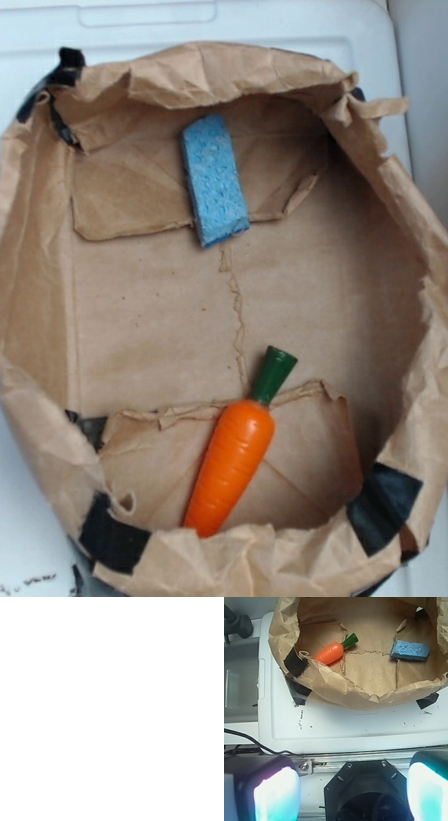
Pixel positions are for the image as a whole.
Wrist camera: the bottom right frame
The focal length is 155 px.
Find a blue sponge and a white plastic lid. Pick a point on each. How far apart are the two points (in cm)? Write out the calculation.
Blue sponge: at (410, 650), depth ≈ 27.1 cm
White plastic lid: at (369, 727), depth ≈ 28.6 cm
Difference across the image ≈ 15.9 cm
Depth difference = 28.6 − 27.1 = 1.5 cm
Distance = √(difference across the image² + depth difference²) = √(15.9² + 1.5²) = 16.0 cm
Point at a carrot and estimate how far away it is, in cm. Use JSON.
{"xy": [333, 651], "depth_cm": 28.0}
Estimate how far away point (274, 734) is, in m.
0.29
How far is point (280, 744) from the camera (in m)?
0.29
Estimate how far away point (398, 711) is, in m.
0.29
